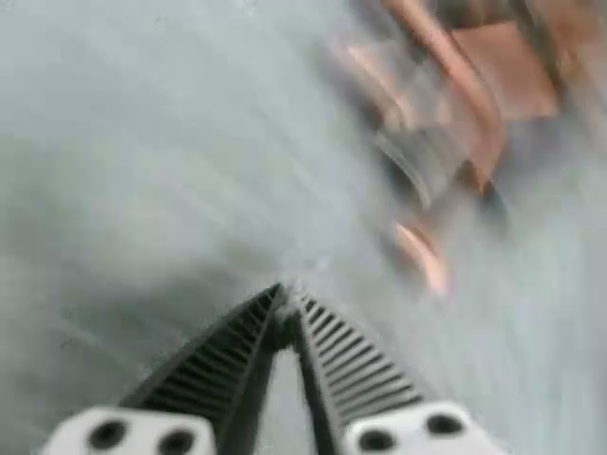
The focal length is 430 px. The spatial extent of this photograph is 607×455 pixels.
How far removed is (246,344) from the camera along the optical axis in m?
0.10

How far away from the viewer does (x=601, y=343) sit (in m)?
0.19

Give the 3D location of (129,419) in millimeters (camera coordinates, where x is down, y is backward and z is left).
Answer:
(33, -74, 30)

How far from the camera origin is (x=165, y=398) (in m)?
0.09

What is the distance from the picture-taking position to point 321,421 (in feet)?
0.28

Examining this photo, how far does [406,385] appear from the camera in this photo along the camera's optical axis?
86 mm

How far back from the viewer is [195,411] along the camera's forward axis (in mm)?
83

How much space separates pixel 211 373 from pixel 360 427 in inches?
1.47

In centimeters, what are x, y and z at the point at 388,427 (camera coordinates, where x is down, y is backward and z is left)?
(3.4, -7.3, -1.4)

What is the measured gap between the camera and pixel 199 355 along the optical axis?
0.10m

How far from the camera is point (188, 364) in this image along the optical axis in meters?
0.10

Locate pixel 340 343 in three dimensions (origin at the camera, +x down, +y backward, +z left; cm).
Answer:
(2.8, -10.1, -0.8)

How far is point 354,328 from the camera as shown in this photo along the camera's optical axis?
0.11 m

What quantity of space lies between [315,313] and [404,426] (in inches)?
1.75
